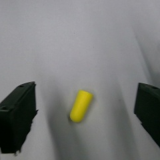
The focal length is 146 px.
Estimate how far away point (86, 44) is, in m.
0.131
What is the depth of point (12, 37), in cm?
13.7
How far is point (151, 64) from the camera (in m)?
0.123
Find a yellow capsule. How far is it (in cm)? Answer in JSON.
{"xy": [81, 106], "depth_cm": 10.9}
